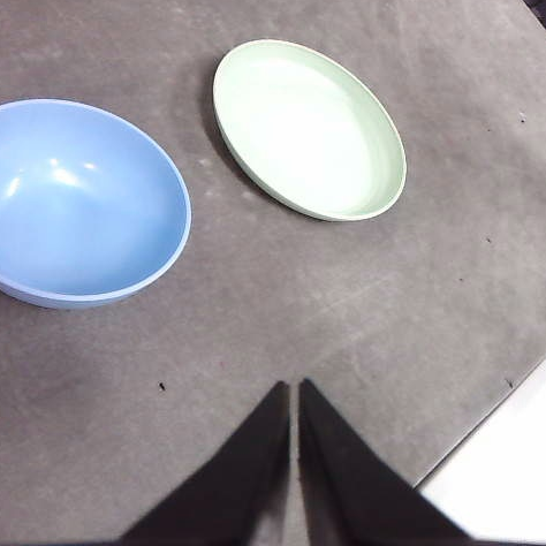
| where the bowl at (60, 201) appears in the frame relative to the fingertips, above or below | above |
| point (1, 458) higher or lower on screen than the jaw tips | lower |
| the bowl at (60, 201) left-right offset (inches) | 6.0 to the left |
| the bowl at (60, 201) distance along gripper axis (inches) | 9.1 |
